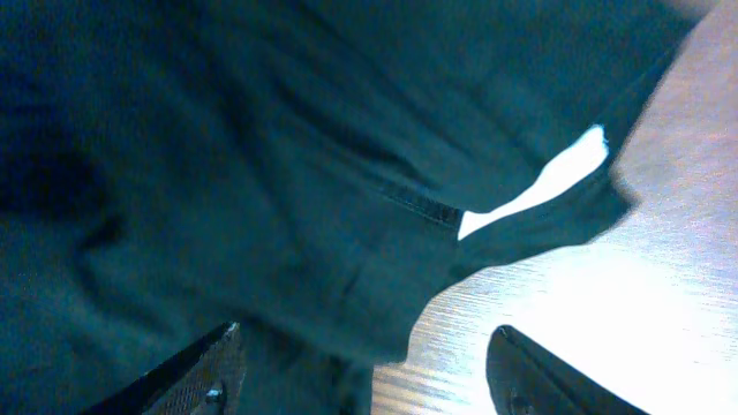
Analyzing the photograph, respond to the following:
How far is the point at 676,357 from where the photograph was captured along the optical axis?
0.191m

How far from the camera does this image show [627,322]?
193 millimetres

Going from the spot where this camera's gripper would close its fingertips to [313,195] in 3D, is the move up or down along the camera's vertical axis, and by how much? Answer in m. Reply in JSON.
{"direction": "up", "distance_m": 0.040}

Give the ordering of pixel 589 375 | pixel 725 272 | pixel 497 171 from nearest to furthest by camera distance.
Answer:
1. pixel 497 171
2. pixel 725 272
3. pixel 589 375

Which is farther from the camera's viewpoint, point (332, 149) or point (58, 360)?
point (58, 360)

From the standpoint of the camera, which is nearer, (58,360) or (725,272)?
(725,272)

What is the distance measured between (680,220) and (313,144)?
0.592 feet

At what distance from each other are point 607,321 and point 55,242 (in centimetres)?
28.9

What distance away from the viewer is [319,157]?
0.536ft

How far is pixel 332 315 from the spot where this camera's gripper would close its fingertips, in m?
0.081

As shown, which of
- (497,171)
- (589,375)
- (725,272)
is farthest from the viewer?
(589,375)

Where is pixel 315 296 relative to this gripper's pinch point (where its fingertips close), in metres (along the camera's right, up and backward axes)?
(-0.023, -0.007, -0.077)

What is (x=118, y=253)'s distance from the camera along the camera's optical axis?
0.189 m

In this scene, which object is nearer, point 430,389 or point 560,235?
point 560,235

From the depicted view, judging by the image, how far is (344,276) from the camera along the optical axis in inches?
6.68

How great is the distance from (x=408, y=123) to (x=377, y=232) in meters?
0.049

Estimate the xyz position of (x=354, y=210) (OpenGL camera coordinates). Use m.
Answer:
(-0.005, -0.002, -0.165)

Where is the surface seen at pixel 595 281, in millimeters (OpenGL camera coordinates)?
(120, -39, -193)

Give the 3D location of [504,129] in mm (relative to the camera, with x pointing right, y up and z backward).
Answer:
(59, 32, -158)

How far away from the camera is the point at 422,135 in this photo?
0.517 ft

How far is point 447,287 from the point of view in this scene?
8.21 inches

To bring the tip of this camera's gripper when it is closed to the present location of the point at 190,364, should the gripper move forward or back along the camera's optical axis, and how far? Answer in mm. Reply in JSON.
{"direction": "back", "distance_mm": 26}

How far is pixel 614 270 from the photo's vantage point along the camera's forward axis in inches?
7.50

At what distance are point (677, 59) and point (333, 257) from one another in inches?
7.13

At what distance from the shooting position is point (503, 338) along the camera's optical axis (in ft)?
0.280

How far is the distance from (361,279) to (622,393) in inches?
6.26

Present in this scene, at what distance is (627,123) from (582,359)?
12.5 centimetres
